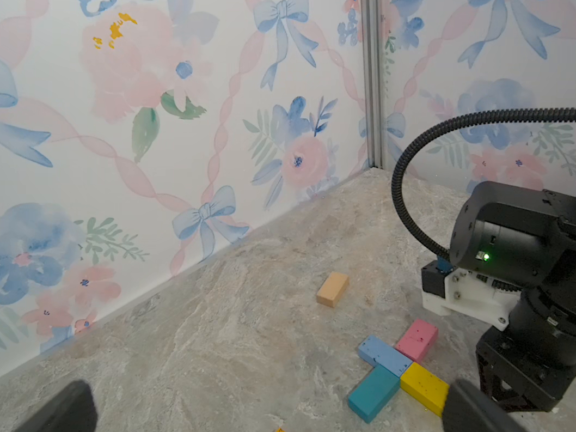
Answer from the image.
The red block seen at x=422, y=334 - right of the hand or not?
Yes
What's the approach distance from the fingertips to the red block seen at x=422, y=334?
Looks like 0.275 m.
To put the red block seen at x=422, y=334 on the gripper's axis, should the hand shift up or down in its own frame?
Move the gripper down.
